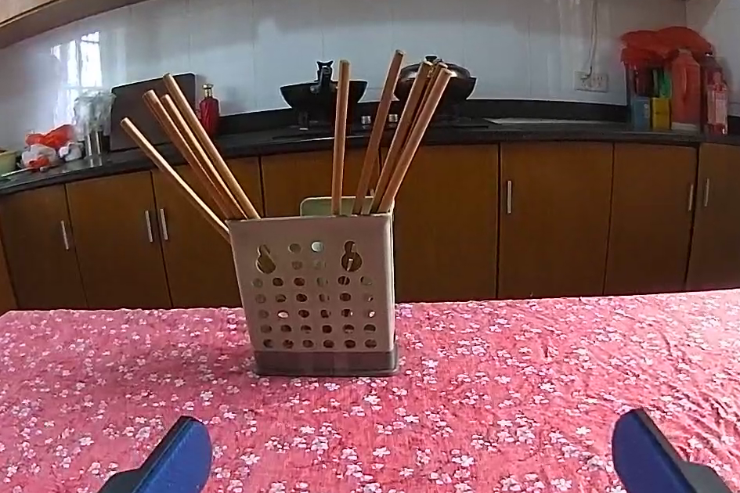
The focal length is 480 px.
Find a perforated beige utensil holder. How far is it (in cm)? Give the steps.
Pixel: (315, 277)
Edges: (241, 299), (393, 293)
Span in the image = √((393 − 241)² + (299 − 293)²) = 152 px
Actual span ≈ 12.7 cm
Depth = focal length × actual span / span in the image = 480 × 12.7 / 152 = 40.1 cm
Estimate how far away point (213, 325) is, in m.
0.498
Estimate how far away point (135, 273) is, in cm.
146.9
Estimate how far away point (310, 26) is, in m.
1.764
